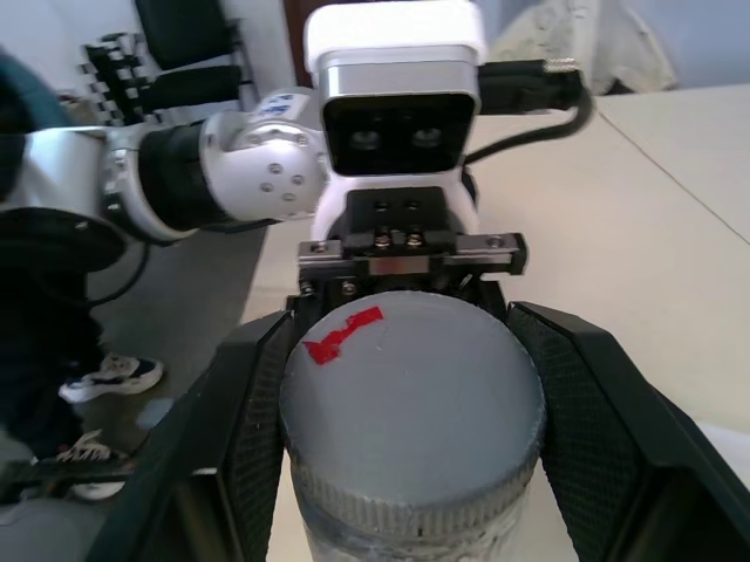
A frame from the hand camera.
[request] Give me the width of the grey lid at (415, 427), please. (in metres)
[reply] 0.044 meters
